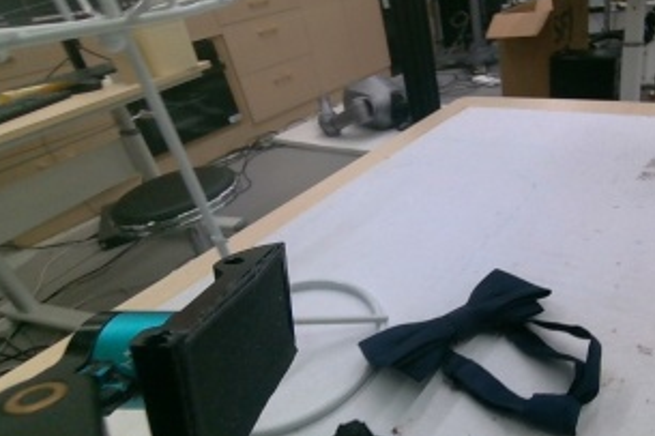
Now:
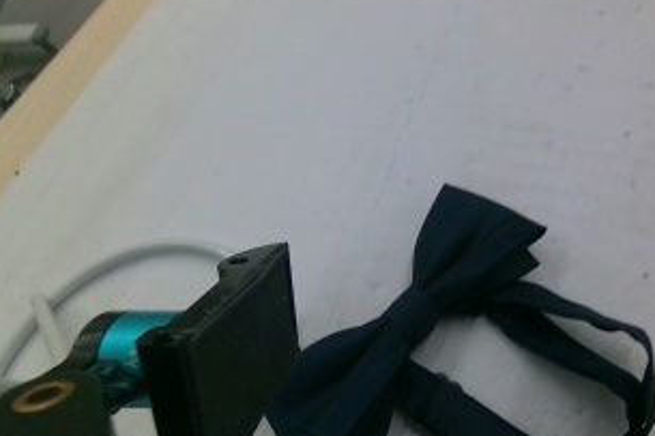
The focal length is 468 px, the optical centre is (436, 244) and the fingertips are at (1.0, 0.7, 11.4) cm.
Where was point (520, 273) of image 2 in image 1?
[531, 313]
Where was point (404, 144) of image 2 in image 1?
[478, 254]
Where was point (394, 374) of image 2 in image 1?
[437, 340]
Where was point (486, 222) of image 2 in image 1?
[516, 285]
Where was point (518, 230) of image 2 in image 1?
[533, 289]
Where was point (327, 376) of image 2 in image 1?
[401, 338]
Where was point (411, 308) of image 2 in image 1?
[460, 313]
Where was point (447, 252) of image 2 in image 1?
[489, 294]
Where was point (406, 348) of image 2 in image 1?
[450, 332]
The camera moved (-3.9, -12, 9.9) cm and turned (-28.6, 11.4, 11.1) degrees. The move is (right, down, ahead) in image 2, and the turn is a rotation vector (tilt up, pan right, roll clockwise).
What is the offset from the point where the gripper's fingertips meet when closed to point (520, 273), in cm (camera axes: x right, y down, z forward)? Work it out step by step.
Match in image 1: (531, 313)
Lens distortion: small
Without the rotation = (531, 313) rotated by (28.6, -11.4, -11.1) degrees = (426, 62)
Disparity in y = 62 - 273 = -211 px
Pixels from centre = 62 - 244 = -182 px
Depth = (focal length · move down - pixels from centre · move ahead) / disparity = (468 · (-12) - (-182) · 9.9) / (-211) = (-5616 - (-1801.8)) / (-211) = -3814.2 / (-211) = 18.1 cm
Right of the camera = (x - centre x) · depth / focal length = (520 - 436) · 18.1 / 468 = 3.2 cm
Down from the camera = (y - centre y) · depth / focal length = (273 - 244) · 18.1 / 468 = 1.1 cm
Offset = (right, down, depth) - fingertips = (3.2, 1.1, 18.1) - (1.0, 0.7, 11.4) = (2.2, 0.4, 6.7) cm
Would the fingertips close on that exact spot? no
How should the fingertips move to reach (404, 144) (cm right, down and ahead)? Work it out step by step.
Match in image 1: (478, 254)
Lens distortion: small
Without the rotation = (478, 254) rotated by (28.6, -11.4, -11.1) degrees = (359, 2)
Disparity in y = 2 - 144 = -142 px
Pixels from centre = 2 - 244 = -242 px
Depth = (focal length · move down - pixels from centre · move ahead) / disparity = (468 · (-12) - (-242) · 9.9) / (-142) = (-5616 - (-2395.8)) / (-142) = -3220.2 / (-142) = 22.7 cm
Right of the camera = (x - centre x) · depth / focal length = (404 - 436) · 22.7 / 468 = -1.6 cm
Down from the camera = (y - centre y) · depth / focal length = (144 - 244) · 22.7 / 468 = -4.9 cm
Offset = (right, down, depth) - fingertips = (-1.6, -4.9, 22.7) - (1.0, 0.7, 11.4) = (-2.6, -5.6, 11.3) cm
Would the fingertips close on that exact spot? no
